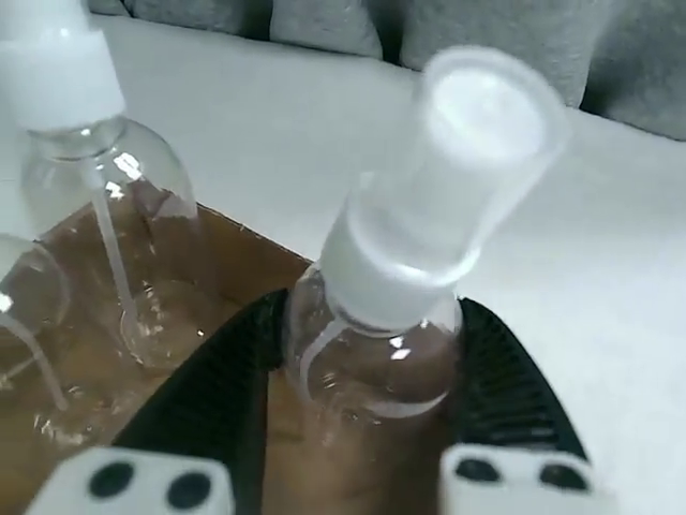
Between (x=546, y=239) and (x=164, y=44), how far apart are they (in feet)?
0.990

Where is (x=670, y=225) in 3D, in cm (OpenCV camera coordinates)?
(19.0, -1.9, 29.2)

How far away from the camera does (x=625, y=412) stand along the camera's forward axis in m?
0.214

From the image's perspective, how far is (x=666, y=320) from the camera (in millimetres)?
249

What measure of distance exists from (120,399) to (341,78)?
25.5 centimetres

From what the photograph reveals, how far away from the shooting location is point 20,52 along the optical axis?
0.094 m

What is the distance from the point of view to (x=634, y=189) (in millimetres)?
307

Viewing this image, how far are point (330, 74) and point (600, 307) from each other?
23.4 cm

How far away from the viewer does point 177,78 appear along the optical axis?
340 millimetres

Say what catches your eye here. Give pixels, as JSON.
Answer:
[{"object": "capped spray bottle", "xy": [419, 246]}]

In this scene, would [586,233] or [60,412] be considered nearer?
[60,412]

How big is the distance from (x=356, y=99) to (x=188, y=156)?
0.120 m

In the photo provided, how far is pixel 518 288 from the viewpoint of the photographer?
0.254 meters

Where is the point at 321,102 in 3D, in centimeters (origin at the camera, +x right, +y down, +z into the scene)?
(-2.3, -10.6, 33.2)

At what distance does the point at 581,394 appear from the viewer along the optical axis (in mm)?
218

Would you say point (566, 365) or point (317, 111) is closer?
point (566, 365)

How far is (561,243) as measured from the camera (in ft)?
0.910
